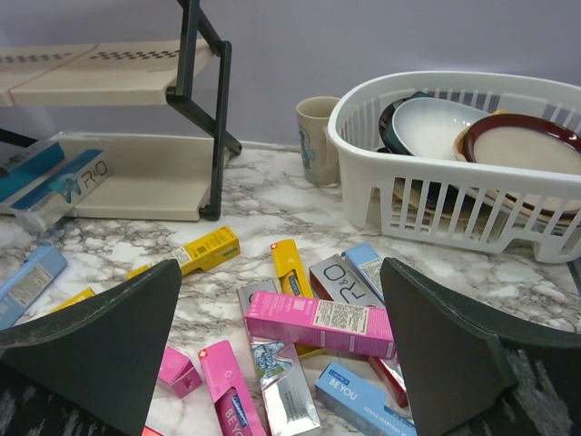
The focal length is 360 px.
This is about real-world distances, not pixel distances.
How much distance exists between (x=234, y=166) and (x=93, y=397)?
0.684 meters

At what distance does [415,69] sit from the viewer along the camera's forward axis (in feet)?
2.168

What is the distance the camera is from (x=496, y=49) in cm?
60.9

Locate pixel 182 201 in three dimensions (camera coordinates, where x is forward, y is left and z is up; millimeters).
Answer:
(618, 192, 33)

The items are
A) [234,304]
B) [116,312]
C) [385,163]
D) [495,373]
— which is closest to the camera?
[495,373]

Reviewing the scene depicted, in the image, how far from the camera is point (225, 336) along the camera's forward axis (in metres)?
0.445

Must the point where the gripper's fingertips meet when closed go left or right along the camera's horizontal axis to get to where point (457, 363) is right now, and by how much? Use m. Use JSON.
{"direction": "right", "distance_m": 0.043}

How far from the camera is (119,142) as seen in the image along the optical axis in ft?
2.665

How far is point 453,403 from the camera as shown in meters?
0.083

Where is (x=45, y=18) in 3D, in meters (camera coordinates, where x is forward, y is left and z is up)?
(0.743, 0.521, 0.424)

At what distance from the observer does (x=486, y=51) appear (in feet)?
2.015

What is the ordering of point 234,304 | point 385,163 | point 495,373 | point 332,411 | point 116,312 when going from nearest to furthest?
point 495,373 < point 116,312 < point 332,411 < point 385,163 < point 234,304

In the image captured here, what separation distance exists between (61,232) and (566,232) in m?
0.772

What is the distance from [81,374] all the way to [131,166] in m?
0.714

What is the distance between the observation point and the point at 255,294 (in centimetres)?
40.0

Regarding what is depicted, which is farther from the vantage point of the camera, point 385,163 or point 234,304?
point 234,304

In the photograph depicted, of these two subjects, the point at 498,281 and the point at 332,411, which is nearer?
the point at 332,411

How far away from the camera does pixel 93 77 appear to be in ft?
1.721

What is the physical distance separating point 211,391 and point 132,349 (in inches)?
11.43

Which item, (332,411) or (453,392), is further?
(332,411)

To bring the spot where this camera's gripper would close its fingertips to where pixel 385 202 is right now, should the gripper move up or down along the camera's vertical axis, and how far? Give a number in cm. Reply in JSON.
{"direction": "up", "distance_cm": 4.5}

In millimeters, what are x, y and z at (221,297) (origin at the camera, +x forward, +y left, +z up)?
(491, 98, -107)

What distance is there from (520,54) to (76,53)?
78.7 cm

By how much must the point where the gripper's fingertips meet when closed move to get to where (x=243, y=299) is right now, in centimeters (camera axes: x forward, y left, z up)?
(29.2, 5.5, -7.8)

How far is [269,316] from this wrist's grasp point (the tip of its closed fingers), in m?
0.244

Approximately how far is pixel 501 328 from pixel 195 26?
0.548 m

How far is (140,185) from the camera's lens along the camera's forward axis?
0.666 m
